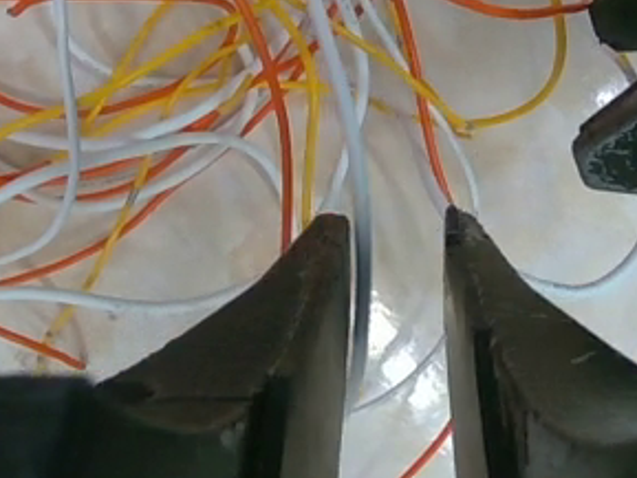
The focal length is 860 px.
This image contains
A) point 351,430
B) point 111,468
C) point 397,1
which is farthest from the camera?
point 351,430

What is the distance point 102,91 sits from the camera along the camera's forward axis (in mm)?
211

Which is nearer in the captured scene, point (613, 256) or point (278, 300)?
point (278, 300)

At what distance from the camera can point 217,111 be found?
0.214m

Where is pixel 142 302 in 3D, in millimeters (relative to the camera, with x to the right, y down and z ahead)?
(-43, 15, 221)

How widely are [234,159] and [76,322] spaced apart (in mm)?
56

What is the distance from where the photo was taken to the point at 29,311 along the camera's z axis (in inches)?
8.72

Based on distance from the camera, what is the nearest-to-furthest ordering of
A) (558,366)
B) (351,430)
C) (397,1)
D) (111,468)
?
(111,468) → (558,366) → (397,1) → (351,430)

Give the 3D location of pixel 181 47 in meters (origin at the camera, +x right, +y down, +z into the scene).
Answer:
(-0.033, -0.047, 0.210)

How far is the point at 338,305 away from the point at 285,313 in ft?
0.042

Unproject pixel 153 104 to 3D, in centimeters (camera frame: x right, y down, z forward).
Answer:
(-4.0, -3.3, 21.2)

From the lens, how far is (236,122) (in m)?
0.215

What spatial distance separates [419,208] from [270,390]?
149 mm

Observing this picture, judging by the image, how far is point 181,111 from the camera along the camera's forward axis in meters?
0.213

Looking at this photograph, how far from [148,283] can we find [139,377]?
0.465 ft

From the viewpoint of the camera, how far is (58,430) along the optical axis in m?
0.035

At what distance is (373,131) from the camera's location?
21.7 centimetres

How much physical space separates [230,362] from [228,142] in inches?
5.31

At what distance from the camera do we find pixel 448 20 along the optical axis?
0.212 metres

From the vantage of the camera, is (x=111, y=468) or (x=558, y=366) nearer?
(x=111, y=468)

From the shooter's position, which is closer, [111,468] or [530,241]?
[111,468]

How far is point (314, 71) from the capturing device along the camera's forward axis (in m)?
0.212

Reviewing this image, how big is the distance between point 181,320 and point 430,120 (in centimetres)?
8.1
